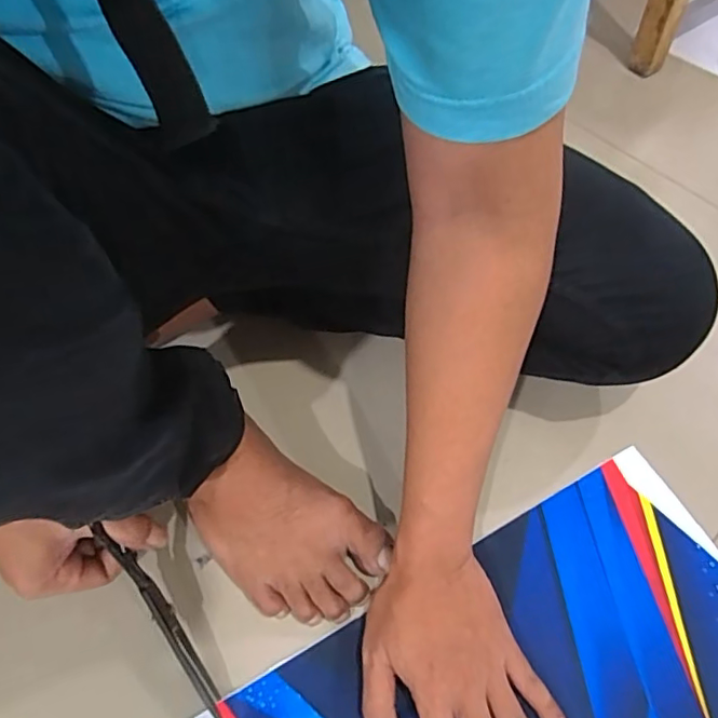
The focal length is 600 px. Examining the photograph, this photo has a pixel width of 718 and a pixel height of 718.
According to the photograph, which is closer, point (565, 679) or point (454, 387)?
point (454, 387)

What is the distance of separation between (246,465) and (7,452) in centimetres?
24.8

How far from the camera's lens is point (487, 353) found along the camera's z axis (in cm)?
36.6

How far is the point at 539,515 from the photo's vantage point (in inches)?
19.55

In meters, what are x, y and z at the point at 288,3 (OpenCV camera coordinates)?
(-0.037, -0.194, 0.346)

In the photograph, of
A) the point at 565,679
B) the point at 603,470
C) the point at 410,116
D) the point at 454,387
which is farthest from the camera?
the point at 603,470

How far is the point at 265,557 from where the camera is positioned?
46.0cm

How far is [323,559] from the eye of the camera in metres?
0.455

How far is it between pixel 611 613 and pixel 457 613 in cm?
13.3

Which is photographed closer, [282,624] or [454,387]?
[454,387]

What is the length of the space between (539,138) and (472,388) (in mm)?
150

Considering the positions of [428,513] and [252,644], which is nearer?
[428,513]

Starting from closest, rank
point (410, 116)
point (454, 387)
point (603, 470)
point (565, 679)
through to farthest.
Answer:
1. point (410, 116)
2. point (454, 387)
3. point (565, 679)
4. point (603, 470)

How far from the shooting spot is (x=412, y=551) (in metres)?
0.427

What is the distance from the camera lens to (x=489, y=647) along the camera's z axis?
1.382 feet

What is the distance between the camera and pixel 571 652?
441 millimetres

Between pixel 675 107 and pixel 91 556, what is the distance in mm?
1082

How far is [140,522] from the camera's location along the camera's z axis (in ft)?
1.464

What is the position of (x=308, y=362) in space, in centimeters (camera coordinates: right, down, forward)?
(-4.6, 0.5, 58.8)

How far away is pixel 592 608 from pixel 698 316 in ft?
0.800

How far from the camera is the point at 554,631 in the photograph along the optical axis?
449 mm

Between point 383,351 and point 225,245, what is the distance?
23.4 centimetres

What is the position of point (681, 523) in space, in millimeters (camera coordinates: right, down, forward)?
(278, 142, 490)
